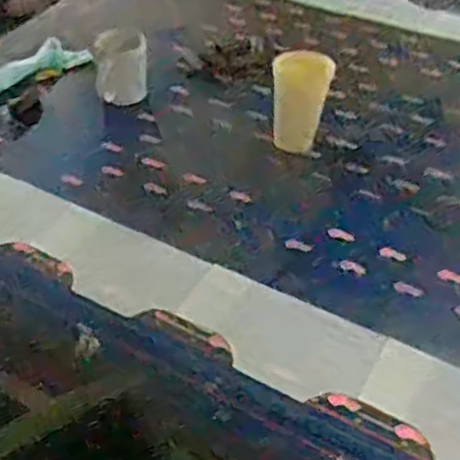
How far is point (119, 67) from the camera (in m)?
1.105
